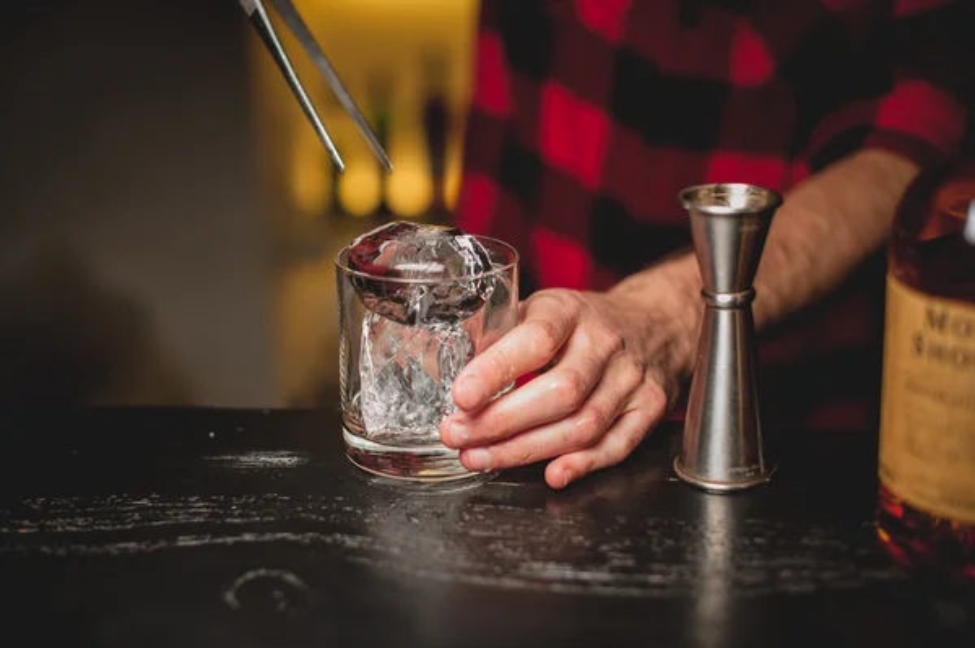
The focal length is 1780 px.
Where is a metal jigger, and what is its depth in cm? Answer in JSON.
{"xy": [727, 340], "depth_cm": 75.4}
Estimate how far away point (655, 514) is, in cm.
74.6
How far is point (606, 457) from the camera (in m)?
0.790
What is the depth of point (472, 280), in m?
0.754
